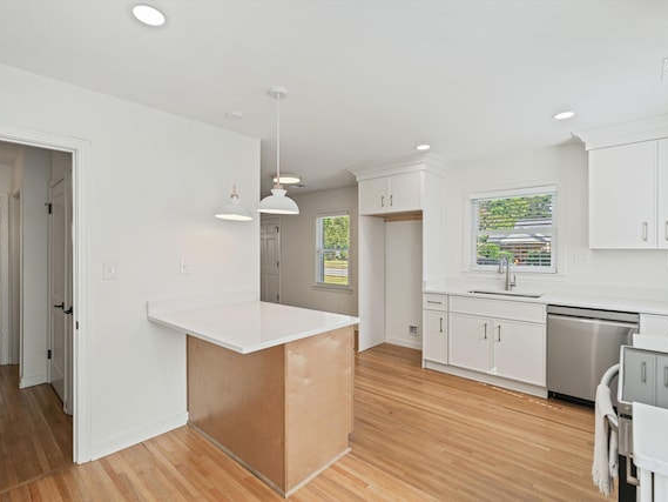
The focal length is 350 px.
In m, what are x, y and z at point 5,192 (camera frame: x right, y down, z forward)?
(-4.00, -0.72, 4.26)

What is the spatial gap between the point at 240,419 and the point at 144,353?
0.92m

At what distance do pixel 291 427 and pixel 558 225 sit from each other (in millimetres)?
3391

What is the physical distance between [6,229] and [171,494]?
412 cm

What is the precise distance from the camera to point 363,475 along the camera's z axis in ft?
7.17

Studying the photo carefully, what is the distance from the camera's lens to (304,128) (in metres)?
3.13

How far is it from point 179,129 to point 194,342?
1723 mm

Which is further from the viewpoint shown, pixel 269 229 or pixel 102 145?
pixel 269 229

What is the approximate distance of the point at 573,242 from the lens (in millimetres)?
3605

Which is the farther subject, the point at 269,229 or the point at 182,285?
the point at 269,229

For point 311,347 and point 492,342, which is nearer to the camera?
point 311,347

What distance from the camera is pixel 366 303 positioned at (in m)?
4.90

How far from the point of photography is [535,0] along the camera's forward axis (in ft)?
4.99

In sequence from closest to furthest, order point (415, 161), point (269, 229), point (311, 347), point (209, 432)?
point (311, 347), point (209, 432), point (415, 161), point (269, 229)

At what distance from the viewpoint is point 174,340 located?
2.80 m

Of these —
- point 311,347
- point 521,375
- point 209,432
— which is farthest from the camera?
point 521,375

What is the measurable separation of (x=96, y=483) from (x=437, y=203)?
4068mm

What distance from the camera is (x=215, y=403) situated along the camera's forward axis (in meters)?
2.58

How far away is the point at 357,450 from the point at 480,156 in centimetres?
339

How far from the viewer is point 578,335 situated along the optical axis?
309 centimetres

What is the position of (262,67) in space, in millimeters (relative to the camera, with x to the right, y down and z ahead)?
(-429, -1100, 2092)

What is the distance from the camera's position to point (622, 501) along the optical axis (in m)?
1.23

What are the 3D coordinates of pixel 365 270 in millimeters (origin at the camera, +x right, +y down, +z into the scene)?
(446, 279, 4865)
